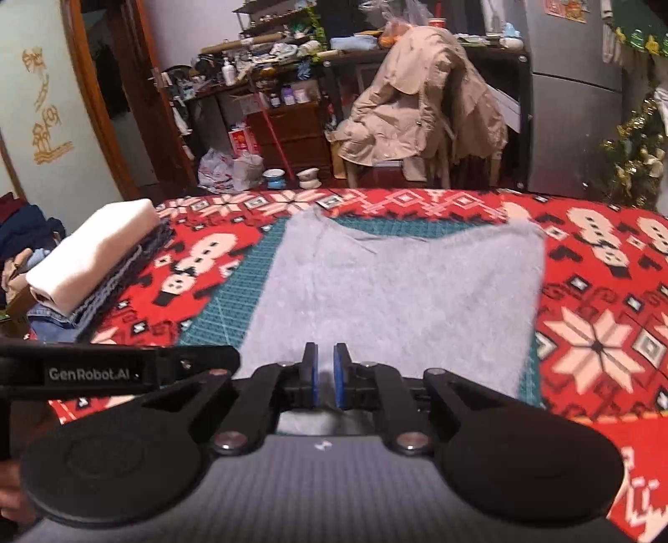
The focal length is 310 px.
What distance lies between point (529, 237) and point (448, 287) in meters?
0.11

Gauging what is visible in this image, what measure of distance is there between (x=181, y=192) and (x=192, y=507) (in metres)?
2.40

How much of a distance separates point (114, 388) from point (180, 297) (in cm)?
24.2

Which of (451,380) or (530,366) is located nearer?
(451,380)

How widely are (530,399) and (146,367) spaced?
21.7cm

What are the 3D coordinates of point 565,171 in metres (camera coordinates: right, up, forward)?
(1.162, 0.493, 1.074)

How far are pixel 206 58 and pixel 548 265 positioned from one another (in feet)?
7.54

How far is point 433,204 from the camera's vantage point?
375mm

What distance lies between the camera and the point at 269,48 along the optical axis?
5.014 feet

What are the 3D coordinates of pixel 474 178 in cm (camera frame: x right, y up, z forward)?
(76.5, 48.9, 137.2)

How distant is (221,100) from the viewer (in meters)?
2.07

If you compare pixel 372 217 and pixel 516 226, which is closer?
pixel 516 226

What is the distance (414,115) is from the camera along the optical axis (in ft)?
2.64

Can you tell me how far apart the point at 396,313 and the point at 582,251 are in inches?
9.19

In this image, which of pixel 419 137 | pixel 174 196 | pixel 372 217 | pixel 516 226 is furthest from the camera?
pixel 174 196

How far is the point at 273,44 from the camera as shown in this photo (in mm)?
1514

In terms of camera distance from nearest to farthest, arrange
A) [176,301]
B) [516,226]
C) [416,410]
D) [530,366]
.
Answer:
1. [416,410]
2. [530,366]
3. [516,226]
4. [176,301]

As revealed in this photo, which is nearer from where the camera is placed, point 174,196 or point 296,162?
point 296,162

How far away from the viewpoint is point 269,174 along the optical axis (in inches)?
72.73

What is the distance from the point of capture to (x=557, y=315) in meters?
0.20

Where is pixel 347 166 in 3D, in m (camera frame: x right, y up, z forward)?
(0.086, 0.366, 0.997)

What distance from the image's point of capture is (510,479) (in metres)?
0.04

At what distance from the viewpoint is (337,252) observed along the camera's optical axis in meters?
0.29
